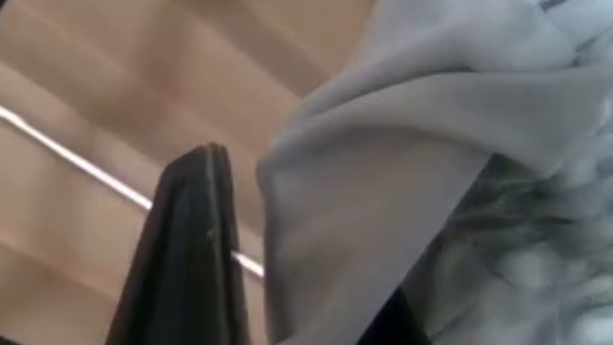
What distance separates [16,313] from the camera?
29.35 inches

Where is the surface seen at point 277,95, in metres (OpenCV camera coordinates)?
(-0.039, -0.093, 0.879)

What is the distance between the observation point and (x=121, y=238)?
31.71 inches

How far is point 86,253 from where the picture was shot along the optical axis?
0.799 meters

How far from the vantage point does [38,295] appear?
77.4cm

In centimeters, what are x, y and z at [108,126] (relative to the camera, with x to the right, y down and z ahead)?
(-20.9, -4.9, 73.3)

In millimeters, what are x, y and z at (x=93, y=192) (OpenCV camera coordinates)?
(-232, 21, 754)

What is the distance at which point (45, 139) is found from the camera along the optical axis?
699 mm

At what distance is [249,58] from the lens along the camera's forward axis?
834 mm

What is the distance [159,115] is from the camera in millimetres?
815

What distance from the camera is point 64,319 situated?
796 mm

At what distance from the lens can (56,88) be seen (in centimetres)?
68.9
